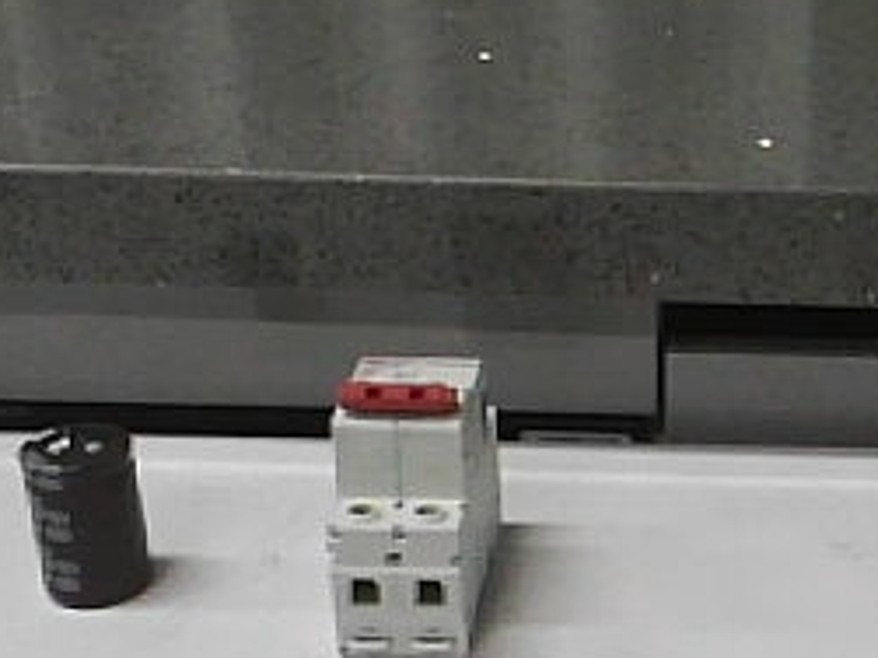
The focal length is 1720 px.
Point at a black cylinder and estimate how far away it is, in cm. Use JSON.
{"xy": [82, 477], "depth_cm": 47.9}
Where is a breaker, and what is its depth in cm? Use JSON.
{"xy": [414, 421], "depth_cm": 45.4}
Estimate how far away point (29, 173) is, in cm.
53.3
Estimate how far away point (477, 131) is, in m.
0.578
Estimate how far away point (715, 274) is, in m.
0.542
